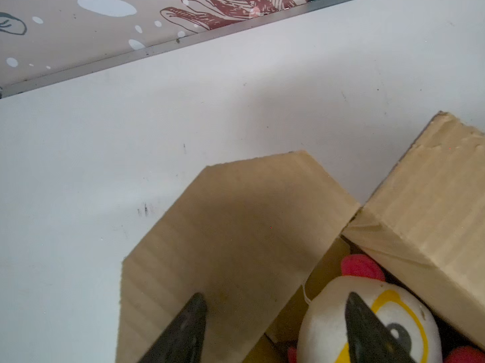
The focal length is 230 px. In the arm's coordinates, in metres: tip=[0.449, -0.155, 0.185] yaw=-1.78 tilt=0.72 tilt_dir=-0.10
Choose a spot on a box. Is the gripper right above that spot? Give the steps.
Box: pixel (473, 224)
Going straight down, the gripper lands at: (273, 297)
Gap right in the picture ≈ 0.088 m
Gap up in the picture ≈ 0.029 m
Picture right, in the arm's axes = (cos(yaw), sin(yaw)) = (cos(-1.78), sin(-1.78)) = (-0.208, -0.978)
Picture up, in the arm's axes = (-sin(yaw), cos(yaw)) = (0.978, -0.208)
Move = gap right * picture right + gap up * picture up = 0.088 * (-0.208, -0.978) + 0.029 * (0.978, -0.208) = (0.010, -0.092) m
New position = tip + move = (0.449, -0.155) + (0.010, -0.092) = (0.459, -0.247) m
Length of the move = sqrt(0.010^2 + (-0.092)^2) = 0.093 m
Lined up (within 0.02 m)? 0.093 >= 0.02, so no
